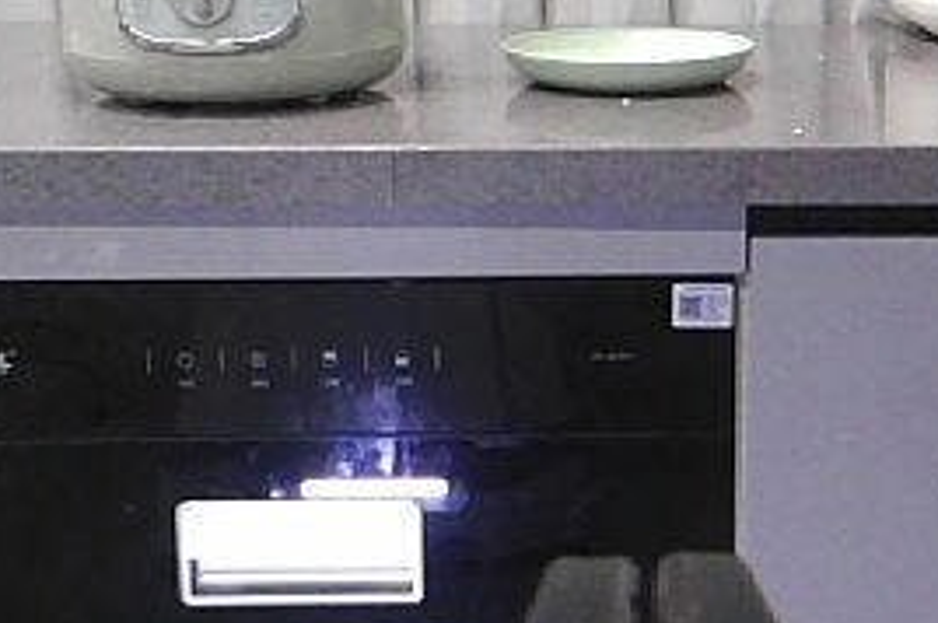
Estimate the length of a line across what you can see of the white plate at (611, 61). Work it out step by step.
Real size ≈ 17.6 cm
Opposite edges: (512, 61), (743, 61)
Size in pixels = 743 - 512 = 231 px
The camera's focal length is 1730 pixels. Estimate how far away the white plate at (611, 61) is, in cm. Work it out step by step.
Distance from the camera = focal length · real size / size in pixels = 1730 · 17.6 / 231 = 131.8 cm
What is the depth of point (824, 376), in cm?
116.7
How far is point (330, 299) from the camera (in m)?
1.147
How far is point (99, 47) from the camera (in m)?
1.210
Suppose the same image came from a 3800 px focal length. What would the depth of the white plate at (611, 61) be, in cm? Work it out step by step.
Distance from the camera = focal length · real size / size in pixels = 3800 · 17.6 / 231 = 289.5 cm
